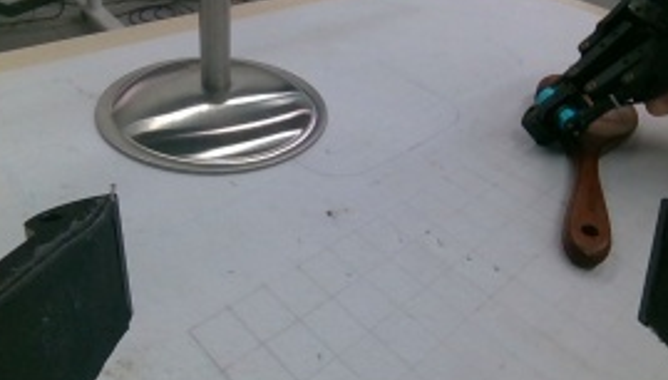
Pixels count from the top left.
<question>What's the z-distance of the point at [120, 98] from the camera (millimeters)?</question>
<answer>354mm</answer>
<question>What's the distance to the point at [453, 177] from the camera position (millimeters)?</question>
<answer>329mm</answer>
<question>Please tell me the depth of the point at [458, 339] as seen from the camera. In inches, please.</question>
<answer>9.2in</answer>
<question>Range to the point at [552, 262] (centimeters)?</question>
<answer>28.0cm</answer>
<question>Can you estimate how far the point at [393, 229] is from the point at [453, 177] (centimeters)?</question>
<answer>6.6cm</answer>
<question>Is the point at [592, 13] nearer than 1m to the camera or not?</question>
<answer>Yep</answer>
